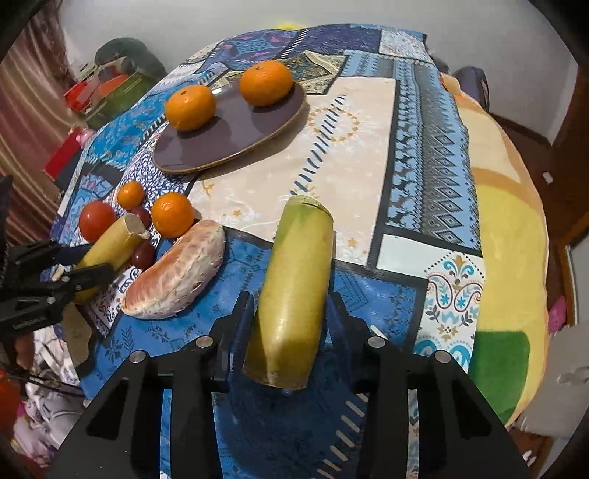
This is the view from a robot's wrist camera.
The camera sees the tablecloth at (x=368, y=155) at a depth of 18 cm.
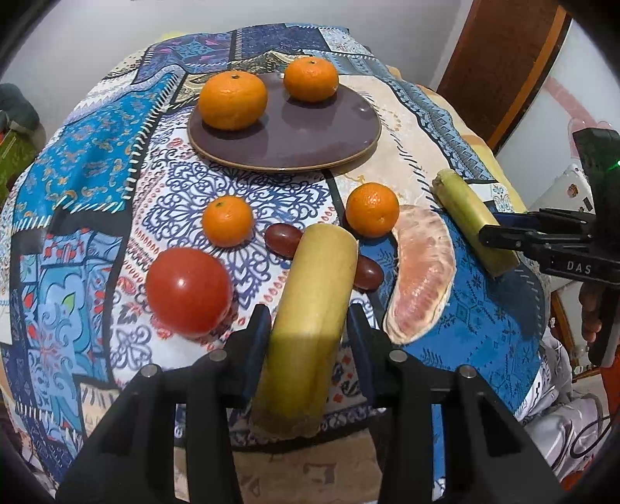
The camera sees the peeled pomelo wedge at (x=422, y=279) at a depth of 14 cm.
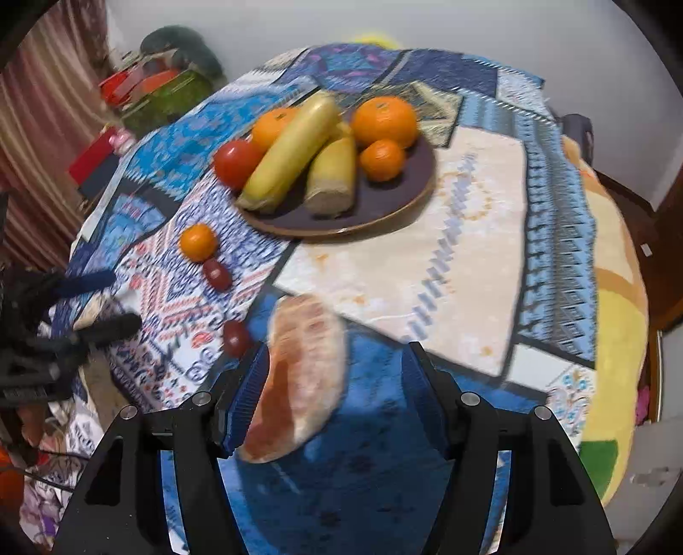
The camera sees the dark plate at (x=421, y=188) at a depth of 19 cm.
